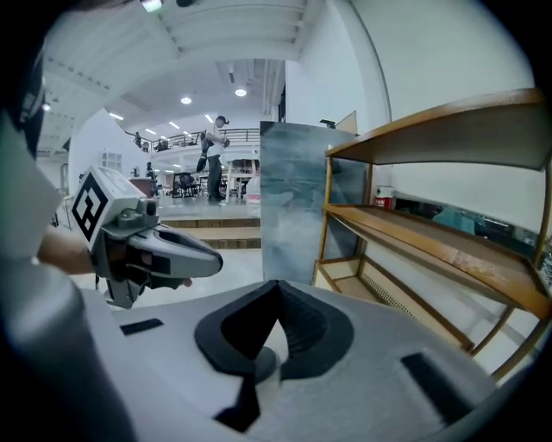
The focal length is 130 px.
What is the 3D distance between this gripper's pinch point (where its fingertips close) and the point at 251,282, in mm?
700

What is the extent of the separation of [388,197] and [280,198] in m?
0.515

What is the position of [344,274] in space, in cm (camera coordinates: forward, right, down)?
(62.7, 37.0, 32.0)

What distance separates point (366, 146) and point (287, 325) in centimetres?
43.9

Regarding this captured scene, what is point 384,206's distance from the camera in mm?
512

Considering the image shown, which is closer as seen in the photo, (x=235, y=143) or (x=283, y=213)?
(x=283, y=213)

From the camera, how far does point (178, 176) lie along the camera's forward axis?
339.4 centimetres

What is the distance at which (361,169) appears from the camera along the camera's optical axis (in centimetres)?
54.3

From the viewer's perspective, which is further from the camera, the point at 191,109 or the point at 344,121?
the point at 191,109

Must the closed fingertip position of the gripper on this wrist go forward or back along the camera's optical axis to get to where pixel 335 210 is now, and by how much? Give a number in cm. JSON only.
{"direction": "forward", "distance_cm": 32.1}

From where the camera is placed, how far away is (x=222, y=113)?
17.191 ft

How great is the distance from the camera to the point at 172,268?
105mm

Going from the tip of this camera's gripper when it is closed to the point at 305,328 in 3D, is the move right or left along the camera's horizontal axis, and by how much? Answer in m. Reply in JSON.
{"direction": "right", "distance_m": 0.024}

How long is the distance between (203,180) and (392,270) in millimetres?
4839

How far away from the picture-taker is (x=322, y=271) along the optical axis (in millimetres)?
523

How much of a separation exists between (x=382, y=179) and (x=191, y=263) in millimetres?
804

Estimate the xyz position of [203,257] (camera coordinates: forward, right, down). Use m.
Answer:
(0.125, -0.079, 0.044)

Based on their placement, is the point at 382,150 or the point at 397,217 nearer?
the point at 382,150

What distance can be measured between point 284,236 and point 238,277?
17.06 inches

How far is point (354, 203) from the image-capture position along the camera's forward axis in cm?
57.4

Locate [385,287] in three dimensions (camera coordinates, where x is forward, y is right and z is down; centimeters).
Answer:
(45.0, 49.9, 32.6)

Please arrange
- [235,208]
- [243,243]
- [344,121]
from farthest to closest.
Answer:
[235,208], [243,243], [344,121]

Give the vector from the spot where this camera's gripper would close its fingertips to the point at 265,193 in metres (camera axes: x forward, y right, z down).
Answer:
(0.419, -0.041, -0.146)

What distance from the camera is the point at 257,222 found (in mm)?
1428

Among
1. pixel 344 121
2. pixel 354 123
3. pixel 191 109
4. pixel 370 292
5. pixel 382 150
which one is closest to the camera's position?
pixel 382 150

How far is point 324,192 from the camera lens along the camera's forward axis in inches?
21.54

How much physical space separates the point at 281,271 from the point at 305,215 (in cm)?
30.2
